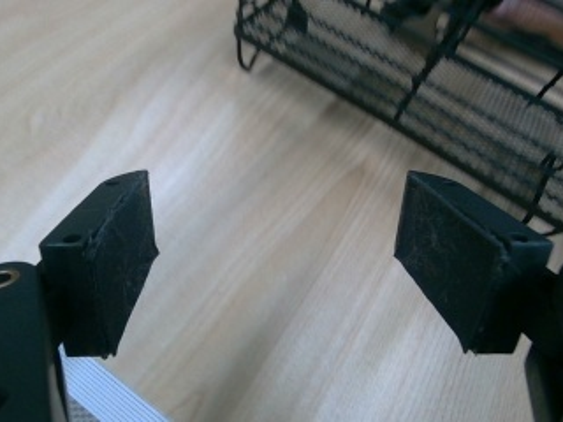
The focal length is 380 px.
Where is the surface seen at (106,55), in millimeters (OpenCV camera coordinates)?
(-109, -97, 229)

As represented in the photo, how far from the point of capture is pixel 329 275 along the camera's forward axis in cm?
18.3

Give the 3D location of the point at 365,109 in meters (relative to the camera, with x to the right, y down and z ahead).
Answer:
(0.049, -0.061, 0.233)

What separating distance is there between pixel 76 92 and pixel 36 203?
0.075 m

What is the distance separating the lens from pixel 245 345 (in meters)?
0.159

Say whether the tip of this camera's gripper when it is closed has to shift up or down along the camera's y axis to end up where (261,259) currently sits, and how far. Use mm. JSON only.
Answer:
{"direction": "down", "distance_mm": 27}

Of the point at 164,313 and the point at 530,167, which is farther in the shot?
the point at 530,167

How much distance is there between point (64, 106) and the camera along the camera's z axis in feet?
0.667

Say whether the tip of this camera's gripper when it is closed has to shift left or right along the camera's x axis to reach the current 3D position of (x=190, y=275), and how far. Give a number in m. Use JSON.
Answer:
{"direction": "left", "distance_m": 0.038}

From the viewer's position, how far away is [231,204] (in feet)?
0.628

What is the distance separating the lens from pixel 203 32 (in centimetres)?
25.6

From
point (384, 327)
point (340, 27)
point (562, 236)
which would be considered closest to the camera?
point (384, 327)

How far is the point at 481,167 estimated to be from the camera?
0.234 meters

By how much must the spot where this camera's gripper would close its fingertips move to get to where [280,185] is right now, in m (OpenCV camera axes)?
(0.002, -0.009, 0.095)

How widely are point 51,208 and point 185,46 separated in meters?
0.137

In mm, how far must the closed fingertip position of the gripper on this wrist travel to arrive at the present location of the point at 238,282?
76

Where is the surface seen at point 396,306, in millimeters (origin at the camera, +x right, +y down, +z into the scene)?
(53, 45, 181)

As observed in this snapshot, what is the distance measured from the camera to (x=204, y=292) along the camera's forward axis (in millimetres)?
167

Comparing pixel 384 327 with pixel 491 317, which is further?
pixel 384 327

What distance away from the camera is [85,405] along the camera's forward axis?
137 millimetres

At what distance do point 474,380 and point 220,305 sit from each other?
4.52 inches

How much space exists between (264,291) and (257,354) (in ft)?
0.091

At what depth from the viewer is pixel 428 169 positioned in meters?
0.228

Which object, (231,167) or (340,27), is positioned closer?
(231,167)

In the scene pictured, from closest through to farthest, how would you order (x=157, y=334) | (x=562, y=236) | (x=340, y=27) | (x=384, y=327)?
(x=157, y=334), (x=384, y=327), (x=562, y=236), (x=340, y=27)

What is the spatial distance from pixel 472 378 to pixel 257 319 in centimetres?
9.7

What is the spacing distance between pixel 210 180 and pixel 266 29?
0.115m
